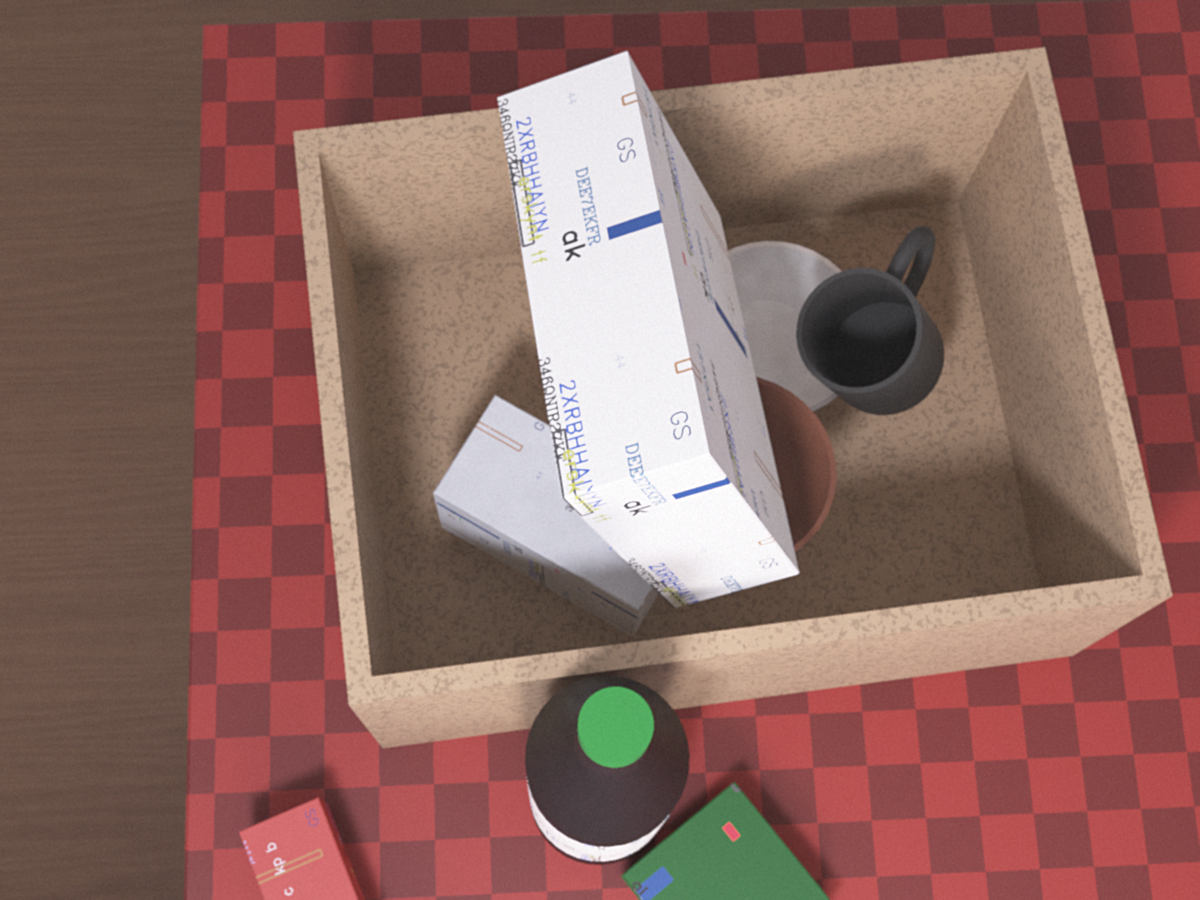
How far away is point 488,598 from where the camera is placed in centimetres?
101.0

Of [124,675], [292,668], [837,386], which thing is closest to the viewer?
[837,386]

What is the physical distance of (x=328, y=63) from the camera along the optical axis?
1.108 m

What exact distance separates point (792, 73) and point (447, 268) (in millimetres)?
256

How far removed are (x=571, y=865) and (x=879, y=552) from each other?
0.253 m

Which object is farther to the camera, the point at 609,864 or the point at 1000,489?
the point at 1000,489

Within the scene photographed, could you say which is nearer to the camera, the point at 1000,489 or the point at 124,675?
the point at 1000,489

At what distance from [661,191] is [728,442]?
0.120m

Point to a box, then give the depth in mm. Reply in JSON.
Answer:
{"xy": [533, 518], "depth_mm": 943}

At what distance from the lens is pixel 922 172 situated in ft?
3.405

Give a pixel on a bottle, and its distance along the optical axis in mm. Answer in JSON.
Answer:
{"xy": [605, 768], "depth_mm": 717}

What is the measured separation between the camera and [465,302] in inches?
41.78

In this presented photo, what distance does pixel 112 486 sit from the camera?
1.824 meters

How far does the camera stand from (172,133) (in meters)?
1.940

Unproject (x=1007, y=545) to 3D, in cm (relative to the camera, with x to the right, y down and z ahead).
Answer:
(23.9, 5.6, 102.6)

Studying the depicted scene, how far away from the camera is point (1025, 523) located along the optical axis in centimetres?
103.1

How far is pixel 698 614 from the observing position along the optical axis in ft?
3.314

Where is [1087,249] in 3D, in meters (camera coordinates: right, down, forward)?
(0.251, -0.103, 0.900)

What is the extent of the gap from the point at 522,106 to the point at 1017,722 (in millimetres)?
455
